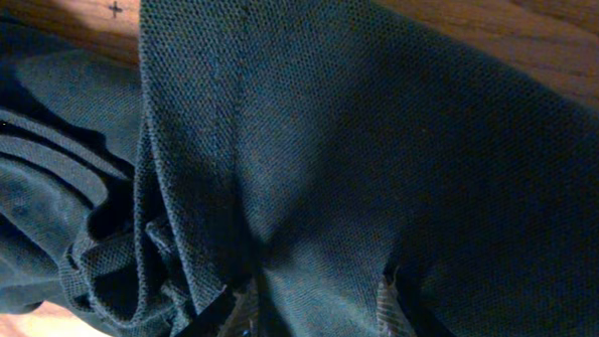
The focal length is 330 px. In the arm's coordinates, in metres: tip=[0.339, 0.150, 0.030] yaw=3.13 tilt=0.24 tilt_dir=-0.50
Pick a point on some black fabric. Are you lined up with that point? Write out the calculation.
Black fabric: pixel (318, 151)
Where the gripper would land: (323, 283)
Offset right in the image ≈ -0.002 m
Offset up in the image ≈ 0.042 m
Image right, in the arm's axes = (cos(yaw), sin(yaw)) = (cos(3.13), sin(3.13)) = (-1.000, 0.012)
Image up, in the arm's axes = (-sin(yaw), cos(yaw)) = (-0.012, -1.000)
Move = offset right · image right + offset up · image up = -0.002 · (-1.000, 0.012) + 0.042 · (-0.012, -1.000) = (0.001, -0.042) m
Goal = tip + move = (0.339, 0.150) + (0.001, -0.042) = (0.340, 0.108) m
Length of the move = √(0.001² + (-0.042)²) = 0.042 m
Lined up (within 0.02 m)? 0.042 ≥ 0.02, so no
